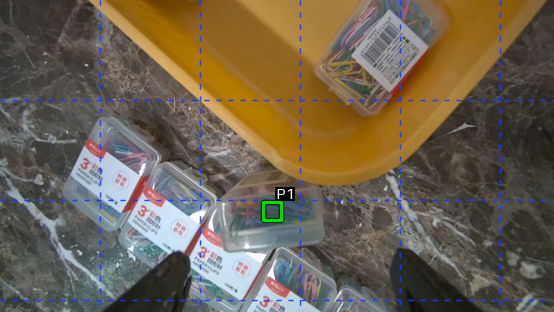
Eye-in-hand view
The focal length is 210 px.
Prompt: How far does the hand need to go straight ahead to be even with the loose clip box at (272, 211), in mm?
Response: 20 mm.

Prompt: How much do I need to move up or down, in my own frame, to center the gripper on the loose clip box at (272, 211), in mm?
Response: Up by 9 mm.

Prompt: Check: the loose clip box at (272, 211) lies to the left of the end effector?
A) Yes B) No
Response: A

